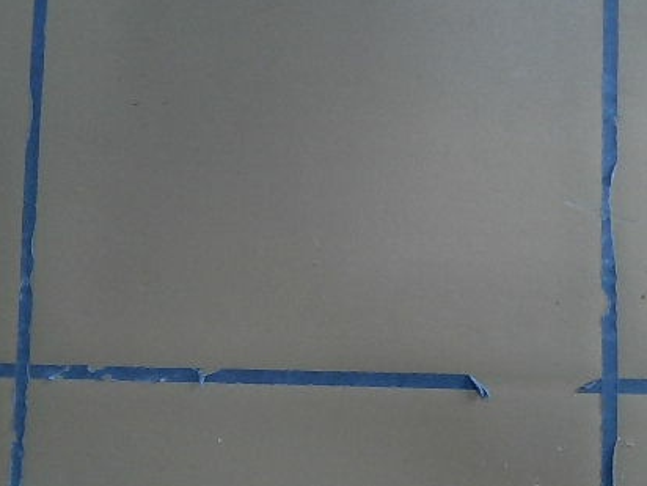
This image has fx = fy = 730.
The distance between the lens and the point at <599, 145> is 46.7 cm.
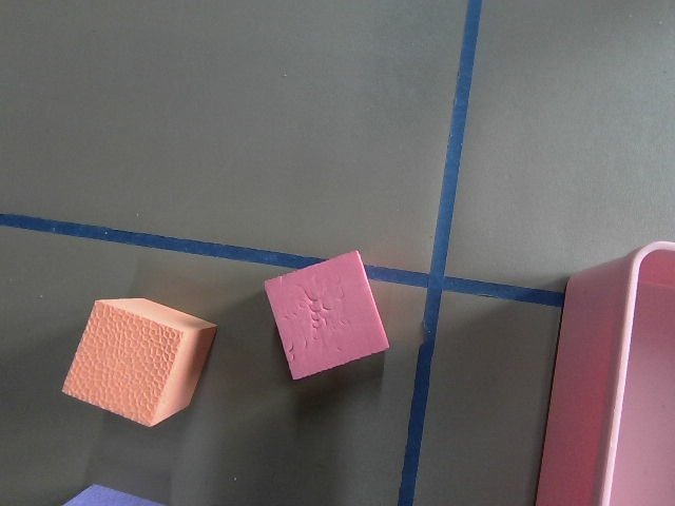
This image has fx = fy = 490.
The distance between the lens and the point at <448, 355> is 33.9 cm.
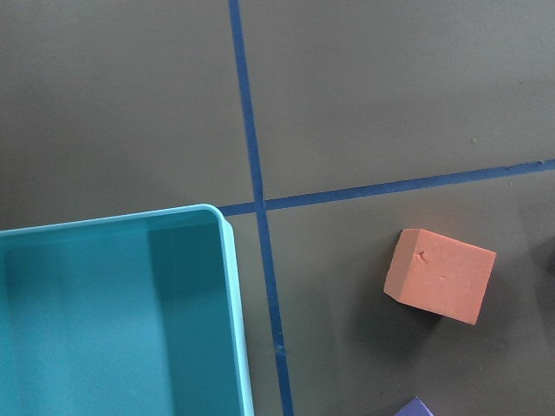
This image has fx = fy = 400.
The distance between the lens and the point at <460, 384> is 37.4 cm.
